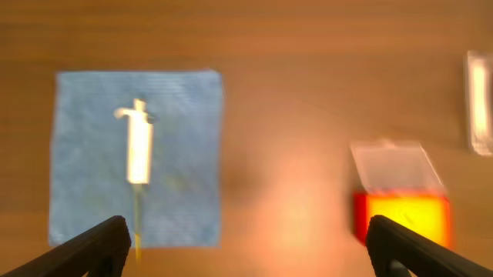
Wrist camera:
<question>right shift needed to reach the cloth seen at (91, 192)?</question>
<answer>no</answer>
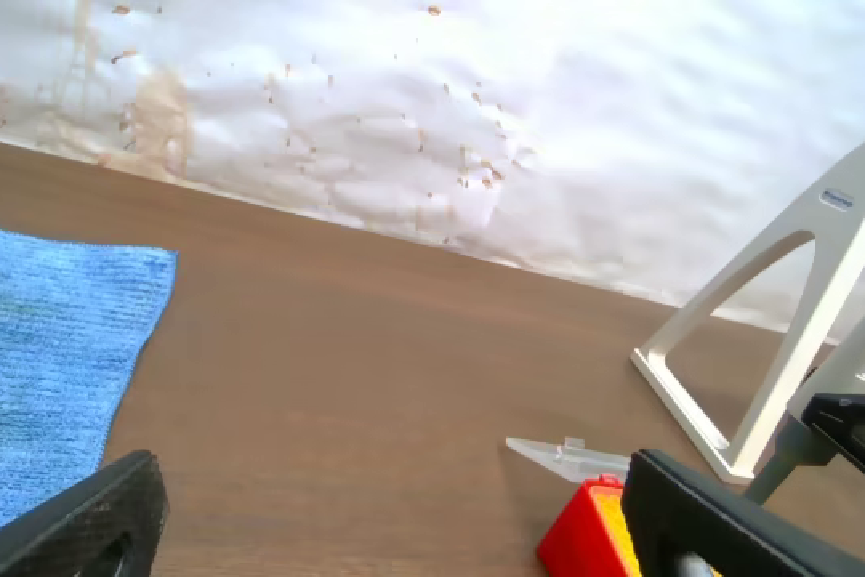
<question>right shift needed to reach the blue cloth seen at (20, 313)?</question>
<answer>no</answer>
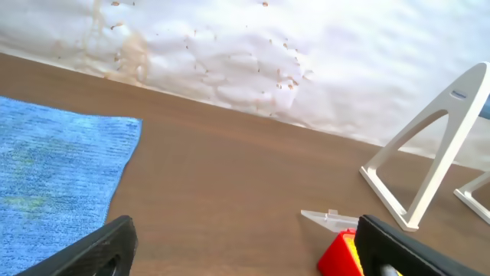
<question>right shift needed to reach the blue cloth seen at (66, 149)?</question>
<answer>no</answer>
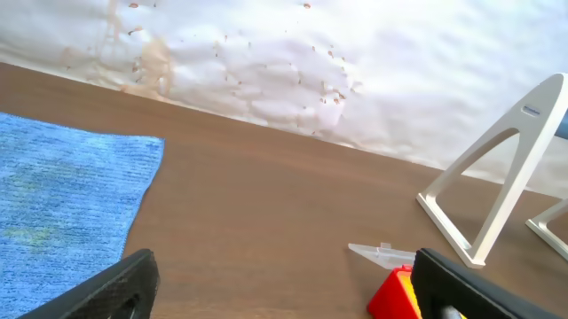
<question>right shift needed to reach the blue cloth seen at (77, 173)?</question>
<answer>no</answer>
